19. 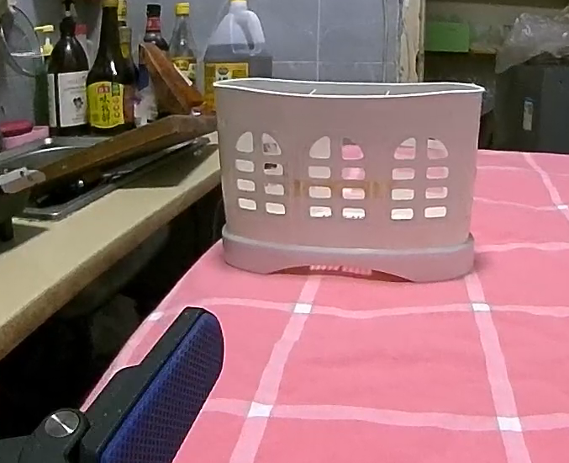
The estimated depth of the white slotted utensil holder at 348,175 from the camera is 33 centimetres.
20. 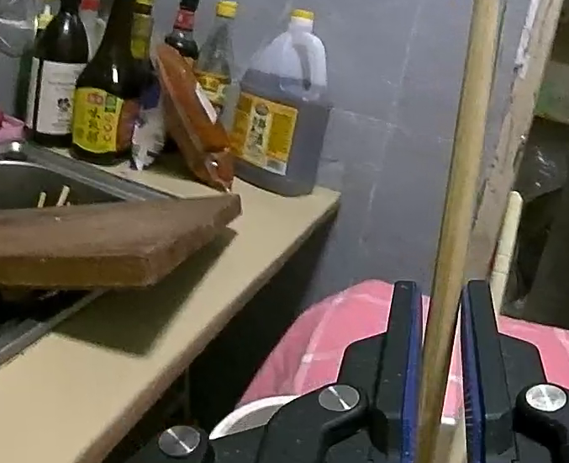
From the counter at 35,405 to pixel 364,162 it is 60 centimetres.
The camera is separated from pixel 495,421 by 7 centimetres.
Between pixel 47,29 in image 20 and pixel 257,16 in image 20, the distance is 33 centimetres.
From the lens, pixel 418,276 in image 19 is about 34 centimetres away.
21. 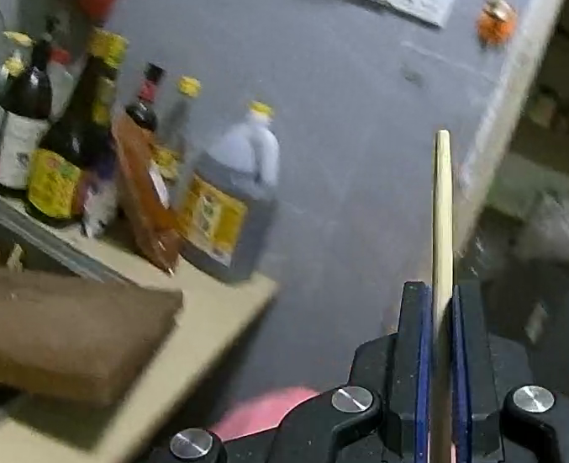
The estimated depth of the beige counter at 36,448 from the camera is 32 centimetres.
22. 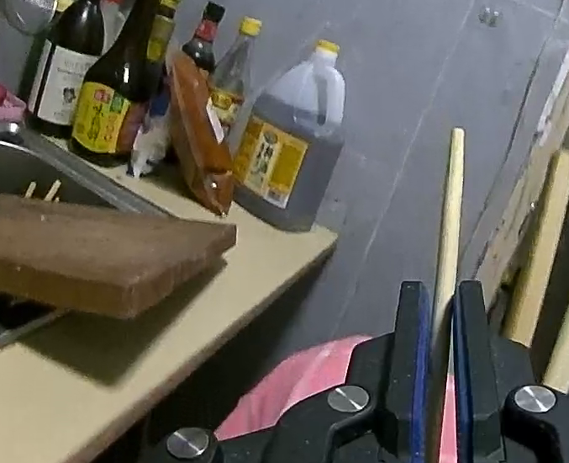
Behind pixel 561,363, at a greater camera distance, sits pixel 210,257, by 31 centimetres.
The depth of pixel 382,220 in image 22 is 74 centimetres.
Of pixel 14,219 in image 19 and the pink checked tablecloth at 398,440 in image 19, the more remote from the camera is pixel 14,219 in image 19.
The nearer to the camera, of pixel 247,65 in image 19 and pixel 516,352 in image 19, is pixel 516,352 in image 19.
